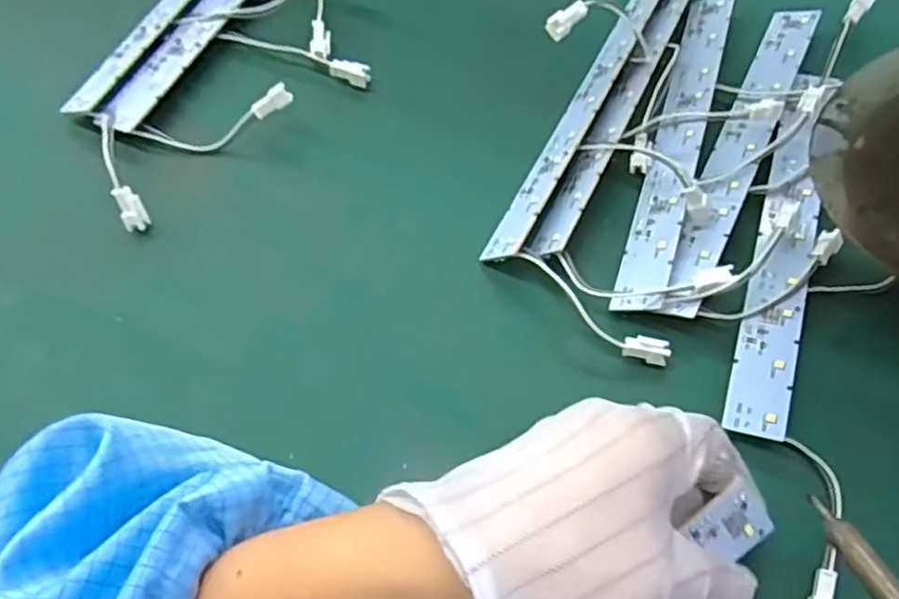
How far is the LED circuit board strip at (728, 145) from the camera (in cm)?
33.9
